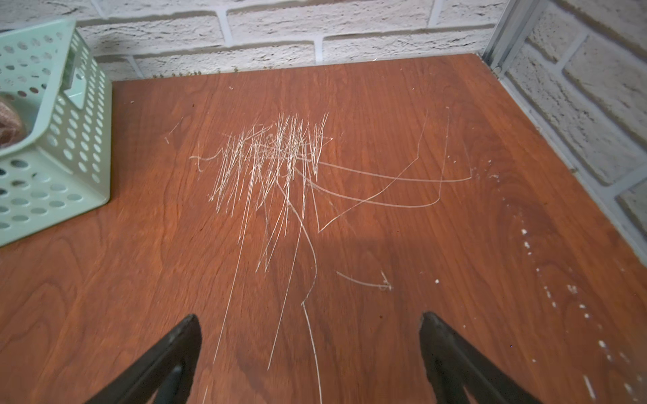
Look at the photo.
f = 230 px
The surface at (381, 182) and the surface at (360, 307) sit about 114 mm from each other.
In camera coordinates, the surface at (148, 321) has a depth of 174 mm.
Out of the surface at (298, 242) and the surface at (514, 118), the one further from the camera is the surface at (514, 118).
